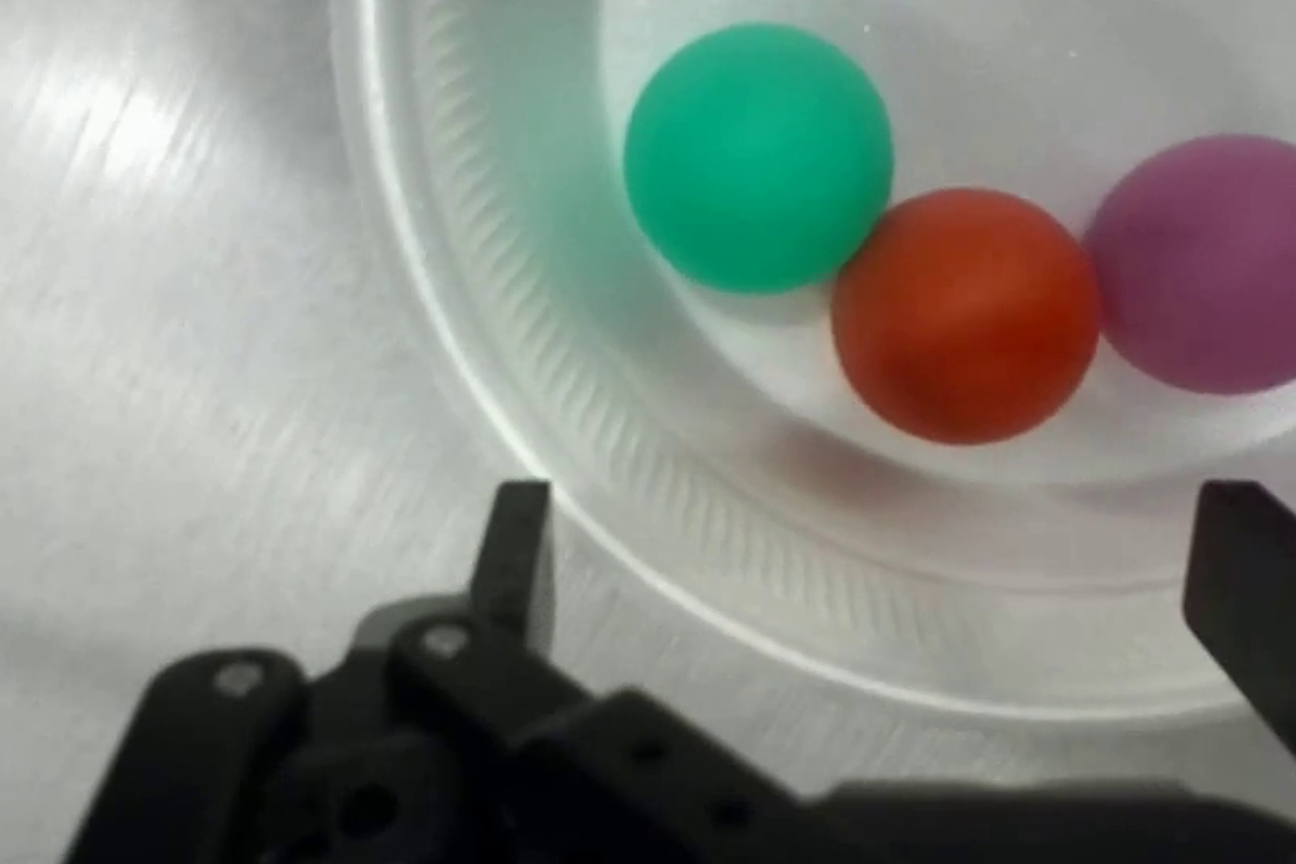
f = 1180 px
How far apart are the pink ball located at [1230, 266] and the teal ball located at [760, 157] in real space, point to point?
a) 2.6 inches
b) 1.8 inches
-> a
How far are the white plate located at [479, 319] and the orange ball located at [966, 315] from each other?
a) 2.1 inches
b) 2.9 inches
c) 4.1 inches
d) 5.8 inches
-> b
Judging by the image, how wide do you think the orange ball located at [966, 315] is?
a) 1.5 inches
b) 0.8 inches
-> a
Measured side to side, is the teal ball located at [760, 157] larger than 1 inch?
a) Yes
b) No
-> a
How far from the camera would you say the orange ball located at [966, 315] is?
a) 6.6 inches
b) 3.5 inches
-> a
